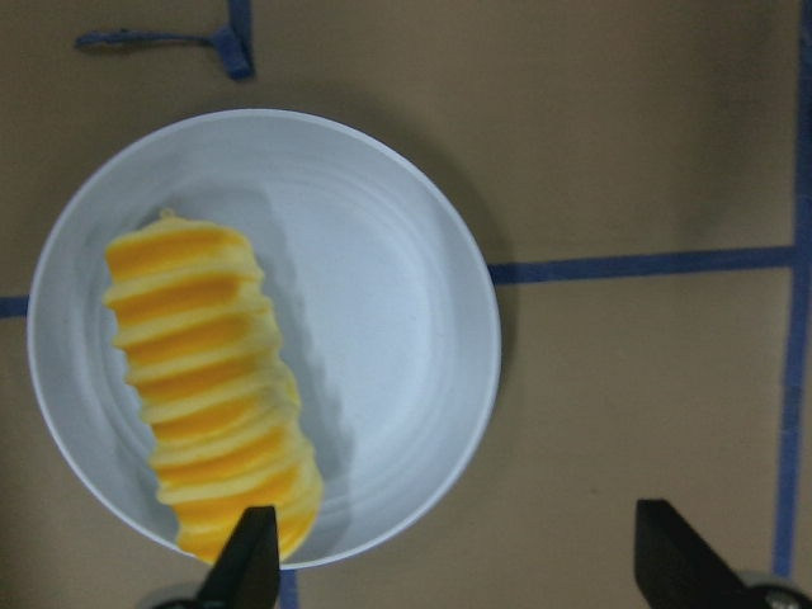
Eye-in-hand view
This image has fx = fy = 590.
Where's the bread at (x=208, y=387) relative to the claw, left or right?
left
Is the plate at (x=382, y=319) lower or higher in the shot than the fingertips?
higher
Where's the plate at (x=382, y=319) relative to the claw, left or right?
left
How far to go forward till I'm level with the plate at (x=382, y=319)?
11.7 centimeters
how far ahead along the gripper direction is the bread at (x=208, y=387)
7.1 centimeters
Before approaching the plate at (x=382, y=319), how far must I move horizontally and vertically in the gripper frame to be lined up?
left by 2.4 centimeters / up by 3.8 centimeters
